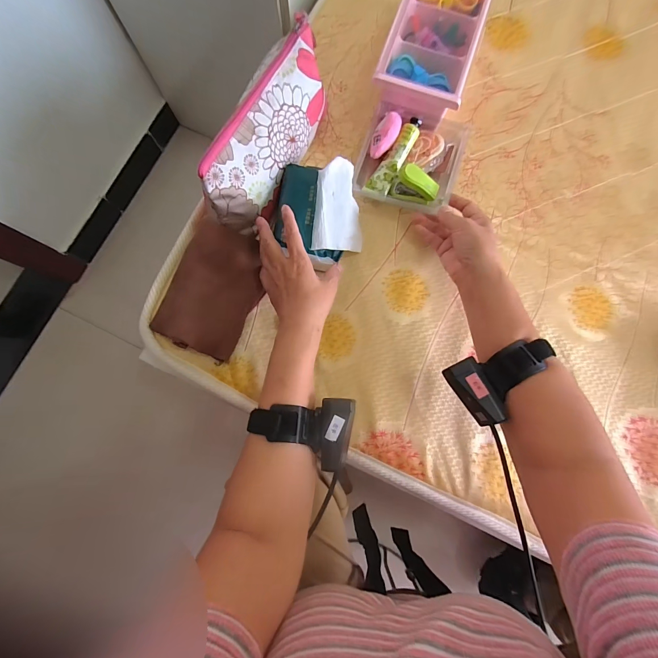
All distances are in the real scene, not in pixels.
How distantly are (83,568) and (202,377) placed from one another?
1035mm

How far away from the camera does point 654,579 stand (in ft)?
0.65

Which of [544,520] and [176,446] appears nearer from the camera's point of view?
[544,520]

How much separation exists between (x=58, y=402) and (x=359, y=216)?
1.00 m

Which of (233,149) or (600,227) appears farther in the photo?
(600,227)

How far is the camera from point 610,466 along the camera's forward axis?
26.9 cm

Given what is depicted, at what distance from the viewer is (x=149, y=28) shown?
2.362 feet

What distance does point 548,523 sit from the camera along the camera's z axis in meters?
0.28

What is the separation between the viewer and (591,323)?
0.44m

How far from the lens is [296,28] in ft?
1.22

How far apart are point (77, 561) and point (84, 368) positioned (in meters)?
0.57

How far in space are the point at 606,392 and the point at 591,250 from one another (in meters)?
0.20

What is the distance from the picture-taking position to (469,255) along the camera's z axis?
1.207ft

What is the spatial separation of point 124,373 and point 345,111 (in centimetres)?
97.3

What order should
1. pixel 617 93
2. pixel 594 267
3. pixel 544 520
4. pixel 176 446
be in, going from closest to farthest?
pixel 544 520
pixel 594 267
pixel 617 93
pixel 176 446

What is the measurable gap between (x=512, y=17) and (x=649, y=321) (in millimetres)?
518

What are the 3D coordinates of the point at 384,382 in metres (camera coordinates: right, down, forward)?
(0.072, 0.069, 0.415)

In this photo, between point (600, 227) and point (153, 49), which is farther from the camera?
point (153, 49)

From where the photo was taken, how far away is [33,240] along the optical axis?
71.4 cm

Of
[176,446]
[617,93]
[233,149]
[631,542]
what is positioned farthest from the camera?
[176,446]

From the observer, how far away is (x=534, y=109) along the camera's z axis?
48.6 centimetres

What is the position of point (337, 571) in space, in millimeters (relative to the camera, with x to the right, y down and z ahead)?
(10, 289, 387)

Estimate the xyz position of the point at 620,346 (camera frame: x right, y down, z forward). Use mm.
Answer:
(393, 24, 437)
